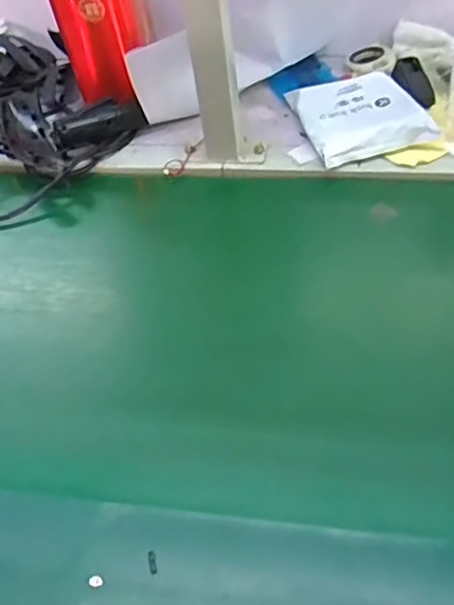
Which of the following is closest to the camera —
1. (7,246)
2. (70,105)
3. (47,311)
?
(47,311)

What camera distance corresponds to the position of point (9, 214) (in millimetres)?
701

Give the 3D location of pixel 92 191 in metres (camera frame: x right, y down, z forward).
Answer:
(-0.157, -0.129, 0.721)

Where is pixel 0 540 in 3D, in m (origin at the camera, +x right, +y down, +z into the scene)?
(-0.152, 0.160, 0.421)

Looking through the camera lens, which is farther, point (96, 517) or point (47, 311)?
point (47, 311)

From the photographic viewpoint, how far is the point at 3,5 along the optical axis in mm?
912

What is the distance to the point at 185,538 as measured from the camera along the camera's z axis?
1.332 ft

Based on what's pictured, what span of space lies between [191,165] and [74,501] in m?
0.407

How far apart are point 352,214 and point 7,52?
1.795 feet

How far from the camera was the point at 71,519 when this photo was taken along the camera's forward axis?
42.5 centimetres

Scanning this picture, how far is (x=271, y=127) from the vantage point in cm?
74.0

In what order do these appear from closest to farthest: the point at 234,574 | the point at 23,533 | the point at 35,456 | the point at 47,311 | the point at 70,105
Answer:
the point at 234,574, the point at 23,533, the point at 35,456, the point at 47,311, the point at 70,105

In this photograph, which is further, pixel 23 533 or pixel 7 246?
pixel 7 246

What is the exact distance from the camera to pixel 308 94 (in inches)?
29.44

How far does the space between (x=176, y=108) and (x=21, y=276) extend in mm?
286

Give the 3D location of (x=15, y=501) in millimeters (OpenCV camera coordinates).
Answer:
(-149, 140, 440)

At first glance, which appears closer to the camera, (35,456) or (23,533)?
(23,533)

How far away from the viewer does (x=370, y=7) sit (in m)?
0.811

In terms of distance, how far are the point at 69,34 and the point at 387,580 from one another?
2.236 ft

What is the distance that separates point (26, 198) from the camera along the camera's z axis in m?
0.714

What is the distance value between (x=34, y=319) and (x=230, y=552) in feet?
0.978

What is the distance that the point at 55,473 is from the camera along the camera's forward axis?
0.454m

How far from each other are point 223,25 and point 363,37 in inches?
12.35
